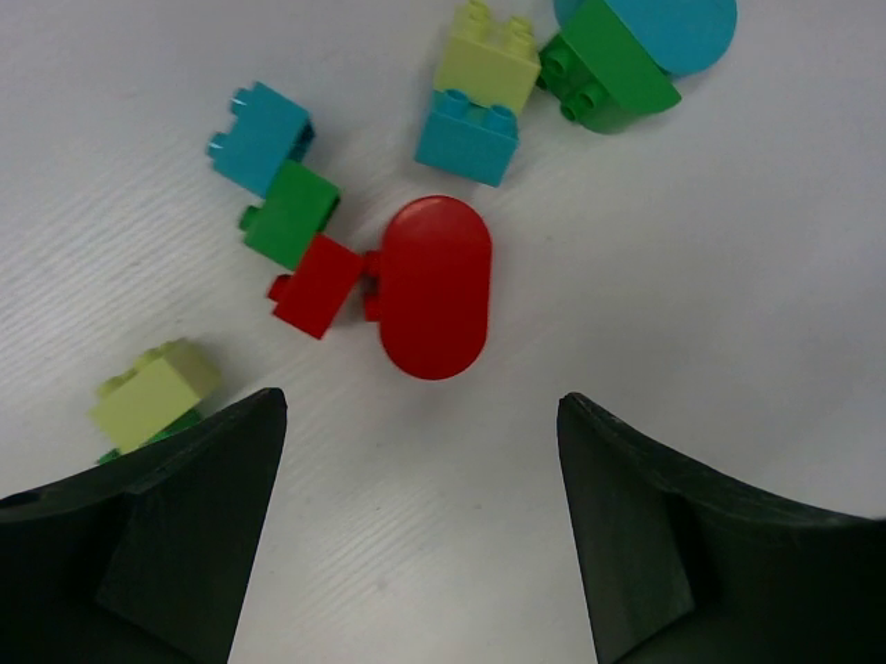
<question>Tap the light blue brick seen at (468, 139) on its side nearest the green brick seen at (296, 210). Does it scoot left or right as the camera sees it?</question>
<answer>right</answer>
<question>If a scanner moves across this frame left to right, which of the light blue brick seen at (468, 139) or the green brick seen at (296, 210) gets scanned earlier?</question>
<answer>the green brick</answer>
